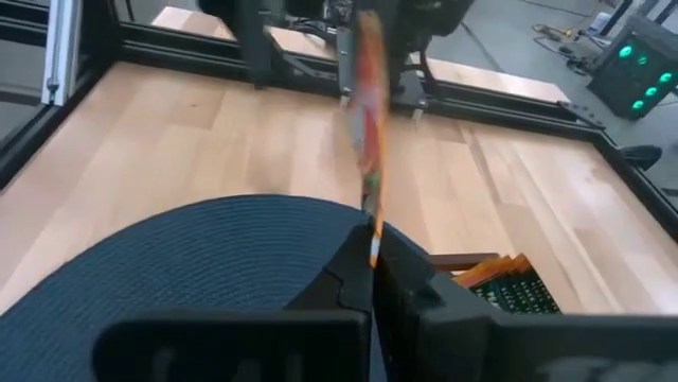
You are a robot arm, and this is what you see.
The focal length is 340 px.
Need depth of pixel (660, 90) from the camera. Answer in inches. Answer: 102
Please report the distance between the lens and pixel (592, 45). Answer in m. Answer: 3.50
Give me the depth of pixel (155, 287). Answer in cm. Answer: 25
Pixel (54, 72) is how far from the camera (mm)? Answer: 352
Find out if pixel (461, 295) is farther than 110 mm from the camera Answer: no
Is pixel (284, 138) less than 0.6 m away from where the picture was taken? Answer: yes
